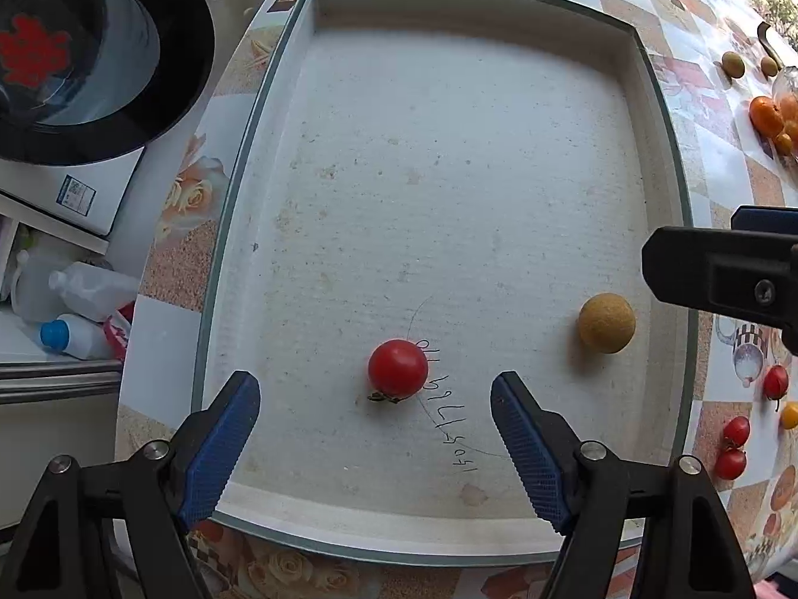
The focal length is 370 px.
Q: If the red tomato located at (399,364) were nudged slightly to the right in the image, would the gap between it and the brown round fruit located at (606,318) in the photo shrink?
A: yes
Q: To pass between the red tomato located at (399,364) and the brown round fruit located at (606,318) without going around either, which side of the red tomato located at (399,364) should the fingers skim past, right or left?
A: right
